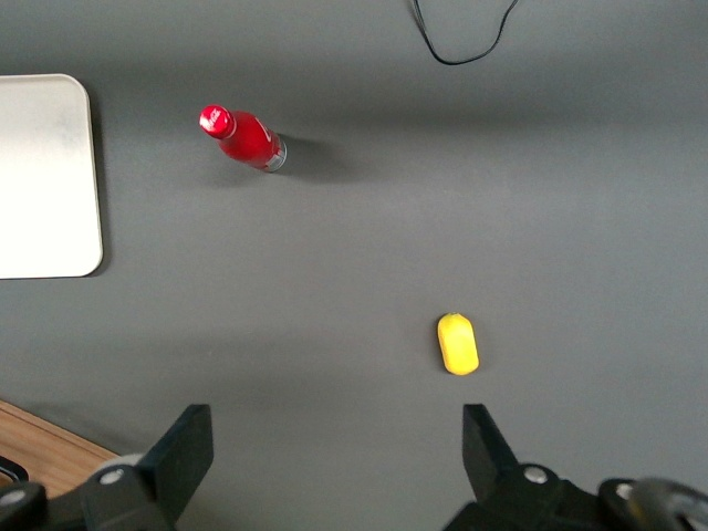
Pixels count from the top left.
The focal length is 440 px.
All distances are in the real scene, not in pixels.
spatial distance the spot at (343,138) to the spot at (487,131) ... 7.3 inches
camera range to the spot at (478,241) ... 23.0 inches
depth at the spot at (487,131) ... 22.3 inches
